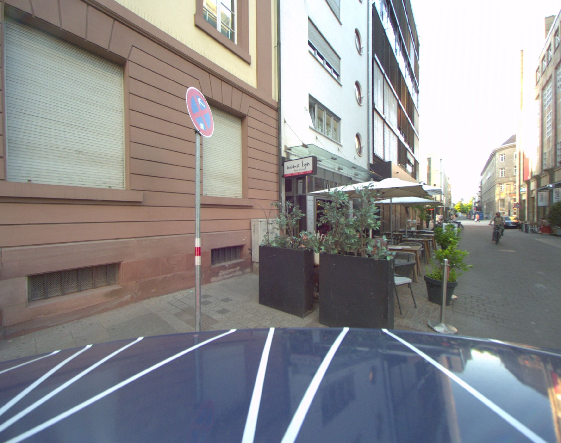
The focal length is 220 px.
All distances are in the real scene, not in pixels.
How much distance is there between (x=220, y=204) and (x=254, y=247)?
141 cm

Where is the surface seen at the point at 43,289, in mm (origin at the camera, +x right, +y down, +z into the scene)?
(-3313, 951, 2941)

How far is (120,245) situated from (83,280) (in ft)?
2.31

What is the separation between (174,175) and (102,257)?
71.2 inches

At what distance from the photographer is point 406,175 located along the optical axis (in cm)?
2240

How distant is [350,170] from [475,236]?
1407cm

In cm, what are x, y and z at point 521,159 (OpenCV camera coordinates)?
(3682, -954, 3484)

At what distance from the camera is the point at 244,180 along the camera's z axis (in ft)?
18.4

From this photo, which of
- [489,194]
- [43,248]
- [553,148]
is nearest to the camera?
[43,248]

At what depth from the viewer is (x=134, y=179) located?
356 cm

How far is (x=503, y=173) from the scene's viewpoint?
56933mm

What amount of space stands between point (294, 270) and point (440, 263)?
2.65 m

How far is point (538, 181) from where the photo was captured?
2670 cm

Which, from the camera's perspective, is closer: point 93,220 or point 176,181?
point 93,220

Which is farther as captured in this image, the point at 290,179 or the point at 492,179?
the point at 492,179

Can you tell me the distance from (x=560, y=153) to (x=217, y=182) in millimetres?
32790

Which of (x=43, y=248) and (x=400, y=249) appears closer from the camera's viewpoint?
(x=43, y=248)

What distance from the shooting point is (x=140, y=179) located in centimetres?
367

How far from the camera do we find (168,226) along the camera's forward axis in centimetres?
406

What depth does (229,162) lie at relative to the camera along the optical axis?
17.8 feet

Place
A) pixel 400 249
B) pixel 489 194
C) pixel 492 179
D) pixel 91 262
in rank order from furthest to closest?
pixel 489 194, pixel 492 179, pixel 400 249, pixel 91 262

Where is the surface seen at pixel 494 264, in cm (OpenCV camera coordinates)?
(739, 148, 793)

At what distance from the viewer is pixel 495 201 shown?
202ft
